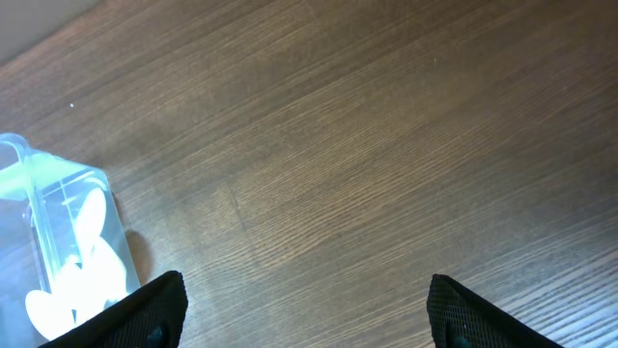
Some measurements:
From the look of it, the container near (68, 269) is 12.8 in from the camera.
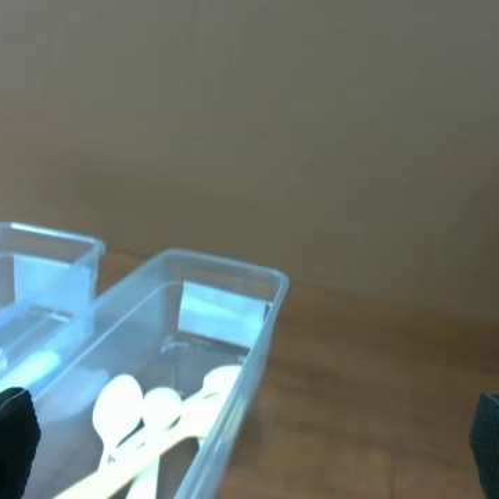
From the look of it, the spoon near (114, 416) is 13.5 in from the camera.
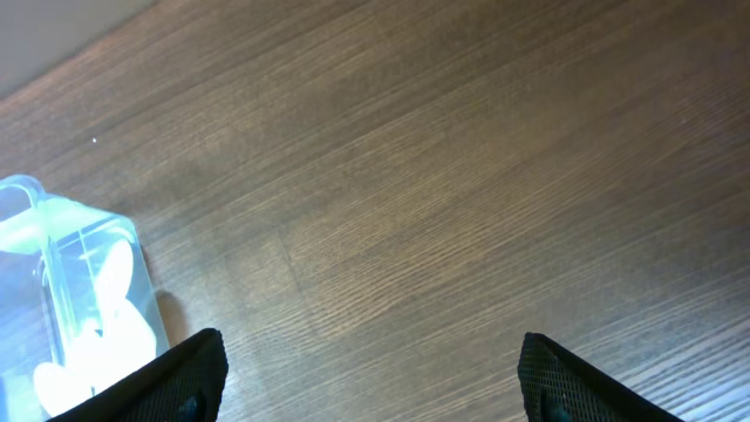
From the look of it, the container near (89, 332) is 12.9 in from the camera.
